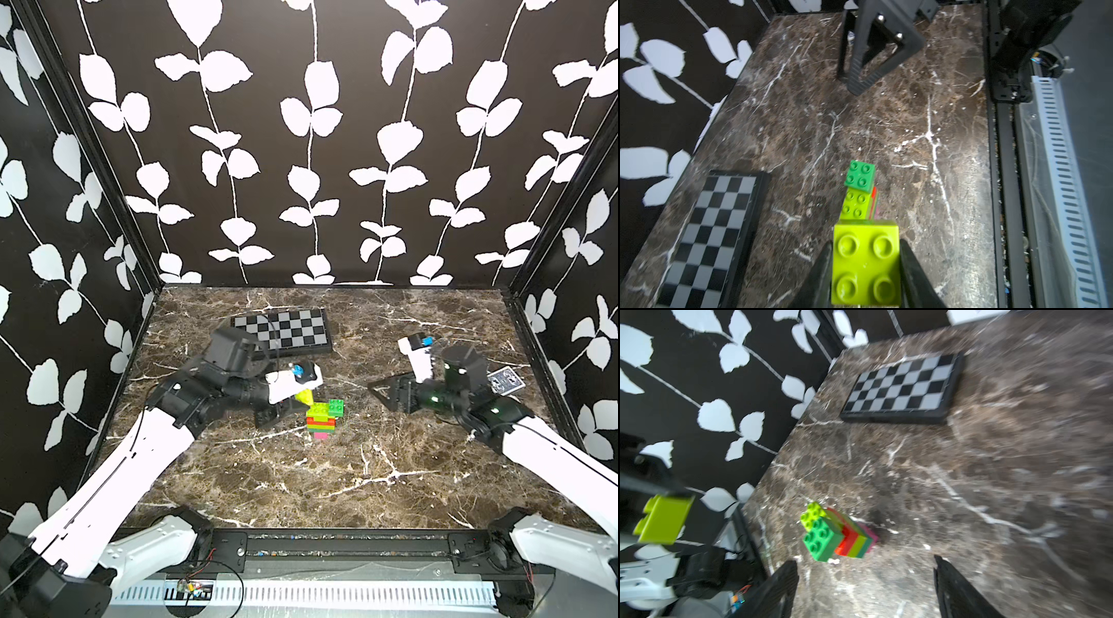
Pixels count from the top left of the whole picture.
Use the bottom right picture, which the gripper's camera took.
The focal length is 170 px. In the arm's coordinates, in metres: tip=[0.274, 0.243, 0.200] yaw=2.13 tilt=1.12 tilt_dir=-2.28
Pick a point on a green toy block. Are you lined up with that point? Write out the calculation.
Green toy block: pixel (838, 536)
Where the gripper would land if it went straight down: (939, 578)
Gap right in the picture: about -0.067 m
Gap up in the picture: about 0.032 m
Picture right, in the arm's axes = (cos(yaw), sin(yaw)) = (cos(2.13), sin(2.13)) = (-0.531, 0.848)
Picture up, in the arm's axes = (-sin(yaw), cos(yaw)) = (-0.848, -0.531)
Move = gap right * picture right + gap up * picture up = -0.067 * (-0.531, 0.848) + 0.032 * (-0.848, -0.531) = (0.008, -0.074) m
New position = tip + move = (0.274, 0.243) + (0.008, -0.074) = (0.282, 0.169) m
Distance to move = sqrt(0.008^2 + (-0.074)^2) = 0.074 m
Lined up (within 0.02 m)? 0.074 >= 0.02, so no
